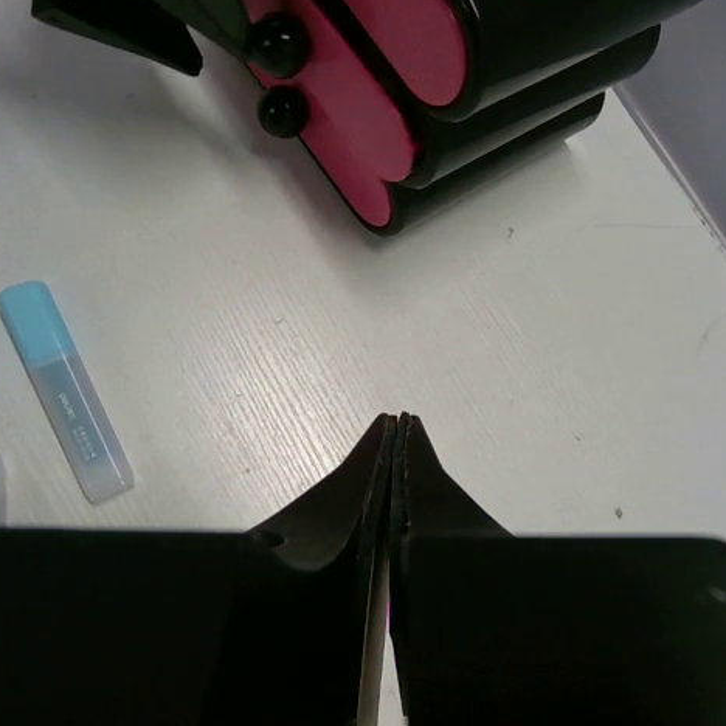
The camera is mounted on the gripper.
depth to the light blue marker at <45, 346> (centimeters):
30.3
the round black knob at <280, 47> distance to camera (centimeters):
30.6
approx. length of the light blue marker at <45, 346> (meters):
0.118
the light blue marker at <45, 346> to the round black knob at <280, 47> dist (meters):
0.192
